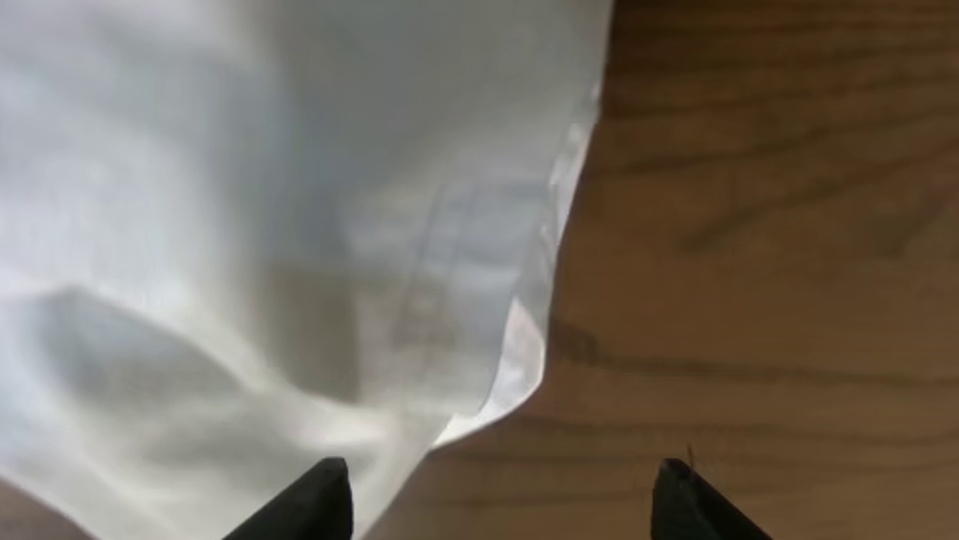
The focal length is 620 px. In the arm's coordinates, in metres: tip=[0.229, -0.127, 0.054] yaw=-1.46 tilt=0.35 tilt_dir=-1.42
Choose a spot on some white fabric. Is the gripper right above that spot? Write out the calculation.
White fabric: at (244, 134)
Where the gripper would land: (409, 317)
Gap right in the picture ≈ -0.031 m
Gap up in the picture ≈ 0.051 m
Picture right, in the arm's axes = (cos(yaw), sin(yaw)) = (cos(-1.46), sin(-1.46)) = (0.111, -0.994)
Picture up, in the arm's axes = (-sin(yaw), cos(yaw)) = (0.994, 0.111)
Move = gap right × picture right + gap up × picture up = -0.031 × (0.111, -0.994) + 0.051 × (0.994, 0.111) = (0.047, 0.036) m
New position = tip + move = (0.229, -0.127) + (0.047, 0.036) = (0.276, -0.091) m
Distance to move = √(0.047² + 0.036²) = 0.059 m
Lined up (within 0.02 m)? 0.059 ≥ 0.02, so no
